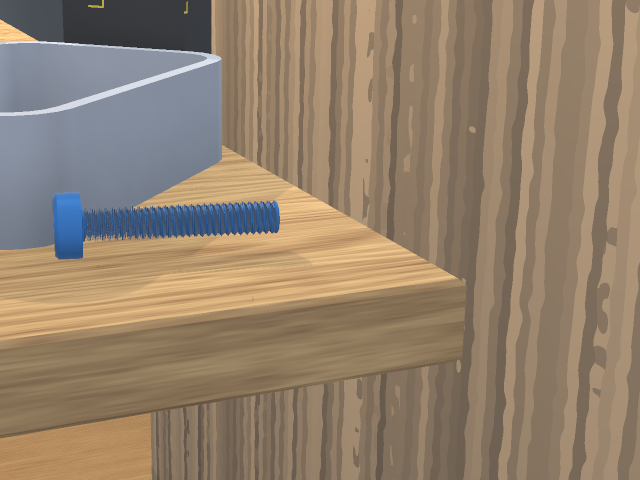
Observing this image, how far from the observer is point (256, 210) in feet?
1.340

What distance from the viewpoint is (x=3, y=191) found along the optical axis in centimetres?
40.0

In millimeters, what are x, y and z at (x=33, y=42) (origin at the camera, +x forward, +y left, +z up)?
(579, 143, 99)

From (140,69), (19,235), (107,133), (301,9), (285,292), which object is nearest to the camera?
(285,292)

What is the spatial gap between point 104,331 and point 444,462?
481 mm

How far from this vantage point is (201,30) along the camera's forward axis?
0.575 m

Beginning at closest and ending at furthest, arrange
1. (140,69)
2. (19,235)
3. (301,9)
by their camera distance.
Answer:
(19,235) → (140,69) → (301,9)

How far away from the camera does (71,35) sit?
1.919ft

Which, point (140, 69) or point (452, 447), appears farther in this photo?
point (452, 447)

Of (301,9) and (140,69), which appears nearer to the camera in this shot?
(140,69)

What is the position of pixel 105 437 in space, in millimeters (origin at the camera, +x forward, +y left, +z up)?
(1592, 294, -271)

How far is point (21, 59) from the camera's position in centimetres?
57.7

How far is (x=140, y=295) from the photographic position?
0.364 meters

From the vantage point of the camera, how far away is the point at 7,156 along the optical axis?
1.302 ft

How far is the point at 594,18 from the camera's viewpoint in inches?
23.27

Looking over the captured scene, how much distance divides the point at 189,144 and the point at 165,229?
116 millimetres

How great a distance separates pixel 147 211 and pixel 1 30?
2.221ft

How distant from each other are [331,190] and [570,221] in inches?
11.80

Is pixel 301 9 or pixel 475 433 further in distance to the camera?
pixel 301 9

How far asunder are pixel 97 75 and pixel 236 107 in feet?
1.621

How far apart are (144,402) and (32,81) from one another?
28.2cm

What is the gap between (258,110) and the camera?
1016mm

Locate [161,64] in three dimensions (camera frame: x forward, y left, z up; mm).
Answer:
(560, 77, 85)
